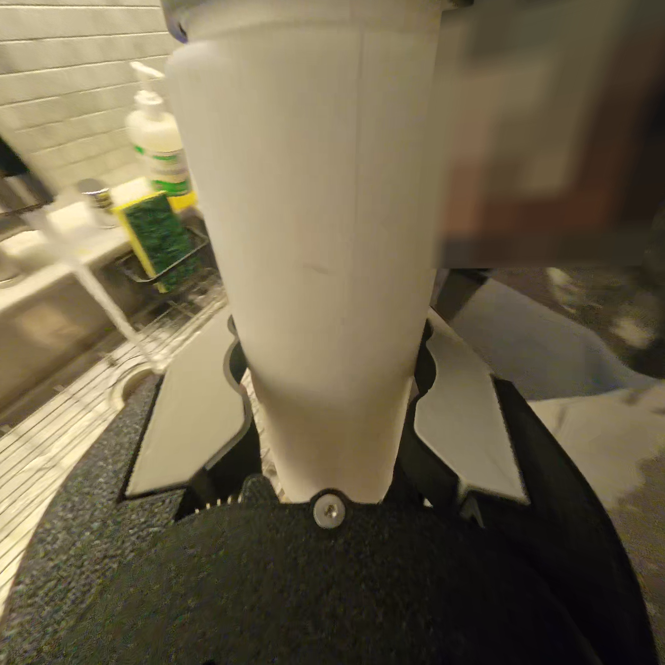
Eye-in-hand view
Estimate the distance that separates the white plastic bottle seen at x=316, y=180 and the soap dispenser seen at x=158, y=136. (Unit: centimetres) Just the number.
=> 52.6
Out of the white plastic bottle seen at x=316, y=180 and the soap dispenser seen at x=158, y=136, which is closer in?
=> white plastic bottle
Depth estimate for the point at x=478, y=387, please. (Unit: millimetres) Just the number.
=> 85
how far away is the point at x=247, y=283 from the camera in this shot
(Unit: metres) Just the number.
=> 0.074
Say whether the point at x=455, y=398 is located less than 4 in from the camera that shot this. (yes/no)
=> yes
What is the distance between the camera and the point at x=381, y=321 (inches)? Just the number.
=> 3.1
